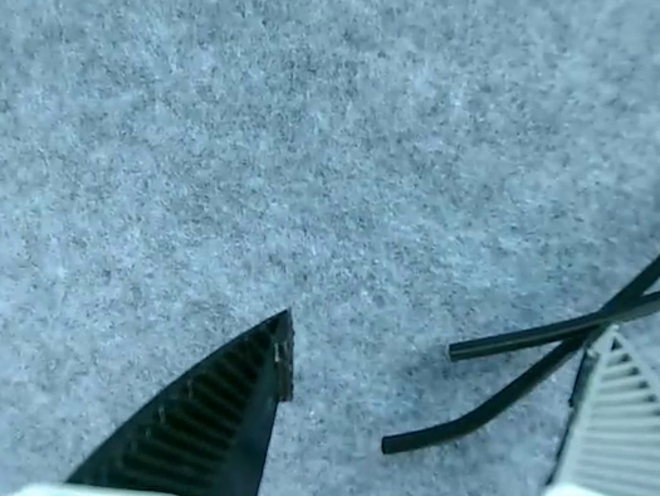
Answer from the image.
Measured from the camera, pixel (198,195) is 0.154 m away.
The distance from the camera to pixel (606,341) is 0.113 m.
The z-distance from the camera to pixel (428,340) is 0.145 m.
